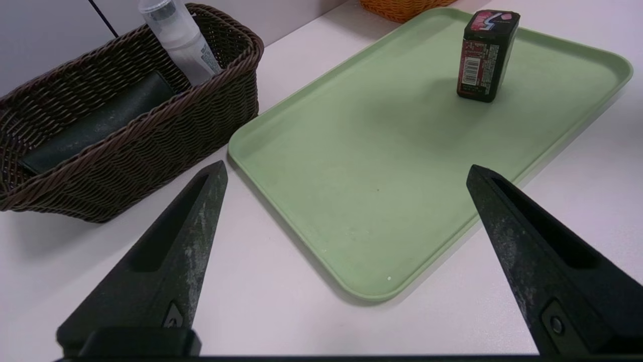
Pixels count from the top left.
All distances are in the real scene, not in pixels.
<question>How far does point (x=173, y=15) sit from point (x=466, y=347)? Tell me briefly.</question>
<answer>approx 36.6 centimeters</answer>
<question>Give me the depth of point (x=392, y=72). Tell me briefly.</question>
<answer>Approximately 42.5 centimeters.</answer>
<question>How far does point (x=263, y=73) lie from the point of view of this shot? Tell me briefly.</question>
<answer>Somewhere near 49.7 centimeters.</answer>
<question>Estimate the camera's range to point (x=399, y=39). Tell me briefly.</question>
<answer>46.7 centimeters, roughly.</answer>
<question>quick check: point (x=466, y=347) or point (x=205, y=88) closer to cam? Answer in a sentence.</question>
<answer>It's point (x=466, y=347).</answer>
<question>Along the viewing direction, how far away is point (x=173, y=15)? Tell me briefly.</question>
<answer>29.6 centimeters or so.</answer>
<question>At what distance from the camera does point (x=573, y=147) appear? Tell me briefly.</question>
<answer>Depth: 30.1 centimeters.</answer>
